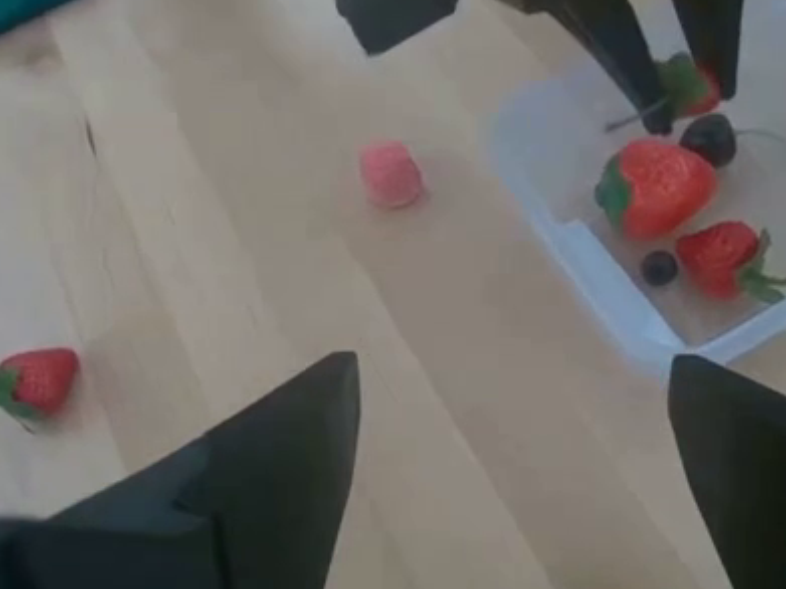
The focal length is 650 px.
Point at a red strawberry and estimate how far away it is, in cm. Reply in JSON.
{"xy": [656, 189], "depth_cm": 27.9}
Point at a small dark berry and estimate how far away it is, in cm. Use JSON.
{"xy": [660, 270], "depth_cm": 29.7}
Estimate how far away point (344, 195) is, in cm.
34.5
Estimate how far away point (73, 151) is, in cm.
38.6
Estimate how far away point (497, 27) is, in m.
0.376
